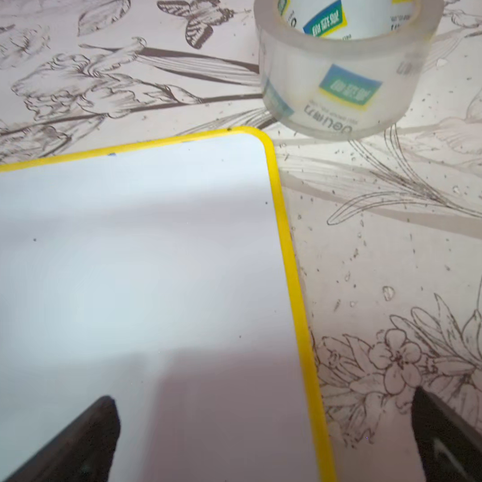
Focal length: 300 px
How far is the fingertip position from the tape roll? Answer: 151 millimeters
